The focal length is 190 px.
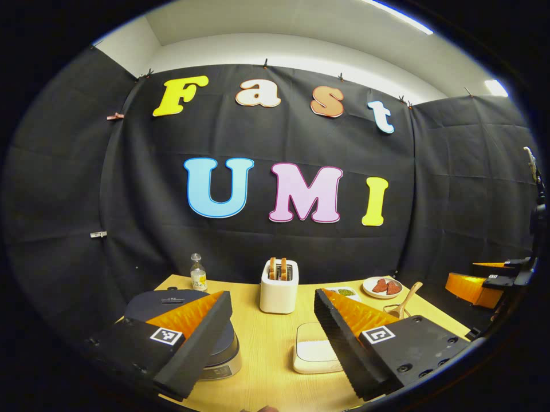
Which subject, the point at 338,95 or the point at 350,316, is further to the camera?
the point at 338,95

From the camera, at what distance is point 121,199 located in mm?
711

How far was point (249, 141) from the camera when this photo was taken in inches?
31.74

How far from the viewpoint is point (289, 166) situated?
834mm

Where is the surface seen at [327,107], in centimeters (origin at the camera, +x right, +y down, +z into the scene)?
(27.6, -58.4, 80.1)

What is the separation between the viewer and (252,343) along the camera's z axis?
1.265 feet

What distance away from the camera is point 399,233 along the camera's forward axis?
795 millimetres

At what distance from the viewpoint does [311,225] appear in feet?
2.79

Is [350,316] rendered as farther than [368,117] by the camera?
No

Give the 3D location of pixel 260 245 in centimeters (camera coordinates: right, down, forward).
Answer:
(-6.8, 21.0, 82.8)

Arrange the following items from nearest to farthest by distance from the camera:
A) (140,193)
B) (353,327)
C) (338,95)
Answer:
(353,327) → (140,193) → (338,95)

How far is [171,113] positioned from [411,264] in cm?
162.9

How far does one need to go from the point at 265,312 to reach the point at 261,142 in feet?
2.68

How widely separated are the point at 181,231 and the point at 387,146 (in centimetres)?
117.3

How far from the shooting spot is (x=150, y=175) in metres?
0.75

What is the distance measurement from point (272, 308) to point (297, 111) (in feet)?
3.23

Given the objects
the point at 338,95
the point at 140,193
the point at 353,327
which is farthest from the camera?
the point at 338,95

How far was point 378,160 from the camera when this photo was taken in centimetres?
81.1

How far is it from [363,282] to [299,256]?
352 millimetres

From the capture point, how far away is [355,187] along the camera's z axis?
836 millimetres

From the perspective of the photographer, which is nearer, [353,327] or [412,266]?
[353,327]

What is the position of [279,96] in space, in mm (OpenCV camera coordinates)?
(25, -651, 801)

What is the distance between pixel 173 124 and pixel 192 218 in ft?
1.87
